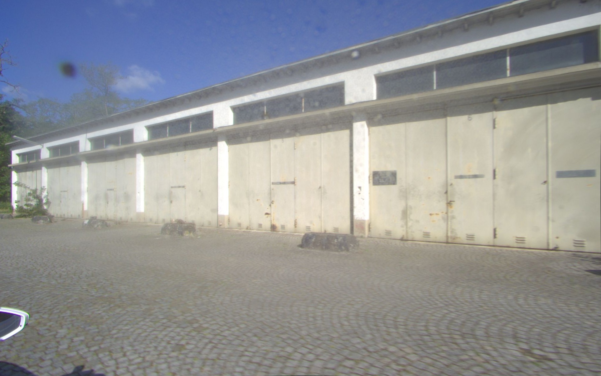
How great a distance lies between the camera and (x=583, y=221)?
683cm

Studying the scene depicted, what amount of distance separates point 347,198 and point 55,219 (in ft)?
57.1

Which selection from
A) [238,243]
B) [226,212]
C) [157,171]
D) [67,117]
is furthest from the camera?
[67,117]

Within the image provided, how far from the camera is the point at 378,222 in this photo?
928 cm

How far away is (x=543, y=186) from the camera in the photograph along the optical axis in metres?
7.23

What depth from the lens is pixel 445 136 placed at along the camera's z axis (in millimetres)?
8337

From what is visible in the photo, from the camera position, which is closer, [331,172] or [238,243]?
[238,243]

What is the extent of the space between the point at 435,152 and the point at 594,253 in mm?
3990

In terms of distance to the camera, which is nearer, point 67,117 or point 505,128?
point 505,128

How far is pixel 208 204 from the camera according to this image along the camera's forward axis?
13279 millimetres

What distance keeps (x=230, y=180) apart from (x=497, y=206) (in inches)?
365

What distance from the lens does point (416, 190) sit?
8712 millimetres

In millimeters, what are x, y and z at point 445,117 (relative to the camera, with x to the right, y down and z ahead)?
(3919, -1985, 8348)

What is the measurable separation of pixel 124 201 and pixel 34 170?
12988 mm

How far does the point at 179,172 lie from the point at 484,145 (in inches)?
482

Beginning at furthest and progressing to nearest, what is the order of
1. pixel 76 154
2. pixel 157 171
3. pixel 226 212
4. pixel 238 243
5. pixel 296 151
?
pixel 76 154
pixel 157 171
pixel 226 212
pixel 296 151
pixel 238 243

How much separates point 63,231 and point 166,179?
14.8 feet

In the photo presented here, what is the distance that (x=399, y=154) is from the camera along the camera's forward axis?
8974mm

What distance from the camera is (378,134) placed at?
30.6 feet

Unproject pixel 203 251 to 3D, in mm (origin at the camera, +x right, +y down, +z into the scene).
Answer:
(-2537, 1435, 8009)

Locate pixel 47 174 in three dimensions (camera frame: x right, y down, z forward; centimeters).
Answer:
(-1834, -135, 2221)

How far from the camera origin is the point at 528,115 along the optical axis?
24.2 feet

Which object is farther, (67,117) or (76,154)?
(67,117)
